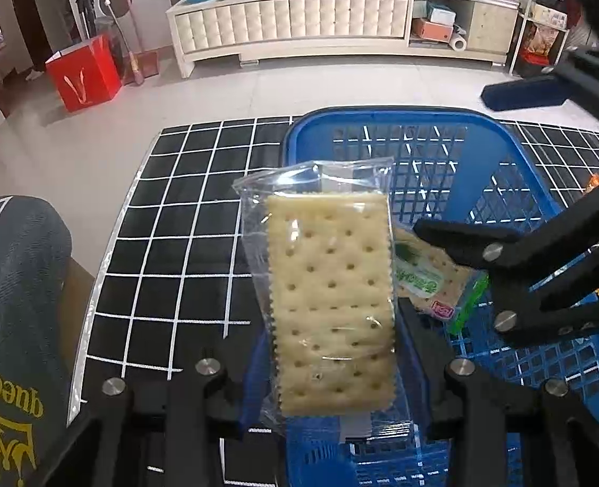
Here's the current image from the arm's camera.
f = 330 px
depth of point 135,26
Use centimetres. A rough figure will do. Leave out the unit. 134
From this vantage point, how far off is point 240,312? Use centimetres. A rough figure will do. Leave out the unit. 27
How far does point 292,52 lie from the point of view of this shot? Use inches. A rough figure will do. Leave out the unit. 51
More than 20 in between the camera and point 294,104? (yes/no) Yes
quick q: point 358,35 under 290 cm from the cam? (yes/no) Yes
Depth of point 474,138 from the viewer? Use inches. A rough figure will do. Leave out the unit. 9
